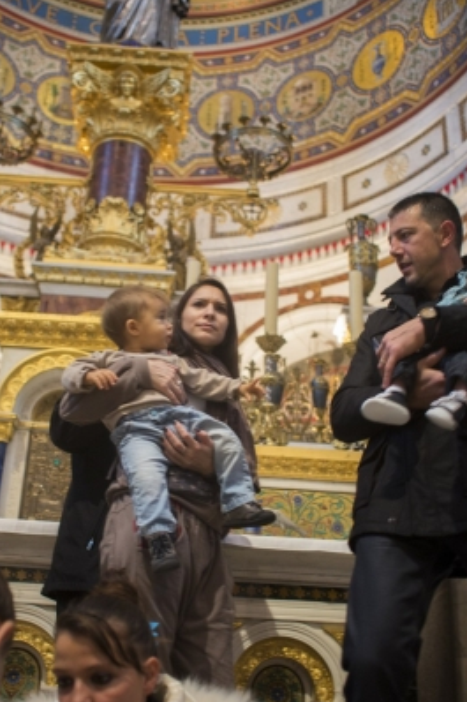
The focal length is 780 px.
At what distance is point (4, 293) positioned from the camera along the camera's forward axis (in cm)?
452

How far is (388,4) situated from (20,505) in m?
9.78

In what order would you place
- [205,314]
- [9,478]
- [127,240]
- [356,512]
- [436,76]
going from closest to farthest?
[356,512] → [205,314] → [9,478] → [127,240] → [436,76]

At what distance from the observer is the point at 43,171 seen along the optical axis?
1095cm

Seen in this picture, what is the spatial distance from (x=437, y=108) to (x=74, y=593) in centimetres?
919

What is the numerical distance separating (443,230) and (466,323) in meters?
0.35

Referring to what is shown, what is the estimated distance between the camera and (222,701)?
1.26 m

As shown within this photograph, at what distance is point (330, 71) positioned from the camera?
1136 centimetres

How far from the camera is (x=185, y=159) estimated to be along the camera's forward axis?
37.7 ft

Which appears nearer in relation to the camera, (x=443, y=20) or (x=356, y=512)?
(x=356, y=512)

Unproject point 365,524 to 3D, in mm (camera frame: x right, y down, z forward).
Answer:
(259, 342, 1541)

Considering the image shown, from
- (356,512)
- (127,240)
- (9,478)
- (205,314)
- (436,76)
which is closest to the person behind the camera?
(356,512)

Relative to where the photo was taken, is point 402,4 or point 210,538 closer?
point 210,538

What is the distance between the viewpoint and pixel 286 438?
391 cm

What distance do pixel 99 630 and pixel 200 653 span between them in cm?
53

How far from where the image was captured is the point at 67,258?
461 cm

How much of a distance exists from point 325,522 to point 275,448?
1.35ft

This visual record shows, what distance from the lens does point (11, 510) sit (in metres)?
3.34

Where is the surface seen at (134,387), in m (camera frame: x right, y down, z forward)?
(-0.24, 0.09, 1.86)

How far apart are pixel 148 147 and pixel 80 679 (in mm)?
4763

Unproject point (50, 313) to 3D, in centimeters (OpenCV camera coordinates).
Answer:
(-101, -21, 425)

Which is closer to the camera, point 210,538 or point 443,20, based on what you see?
point 210,538

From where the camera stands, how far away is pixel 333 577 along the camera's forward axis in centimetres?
235
